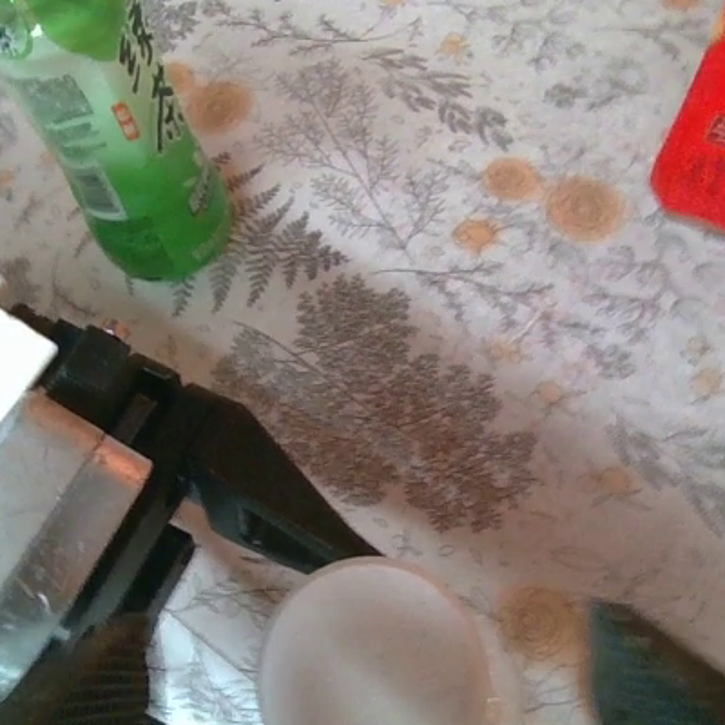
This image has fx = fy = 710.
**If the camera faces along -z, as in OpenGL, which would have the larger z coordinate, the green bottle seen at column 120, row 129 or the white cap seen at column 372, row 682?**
the white cap

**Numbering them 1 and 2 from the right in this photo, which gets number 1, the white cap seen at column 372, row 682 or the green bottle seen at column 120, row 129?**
the white cap

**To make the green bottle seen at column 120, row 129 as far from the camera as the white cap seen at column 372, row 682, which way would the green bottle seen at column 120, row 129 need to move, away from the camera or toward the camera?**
toward the camera

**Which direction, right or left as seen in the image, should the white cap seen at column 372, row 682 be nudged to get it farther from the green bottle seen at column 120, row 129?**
right

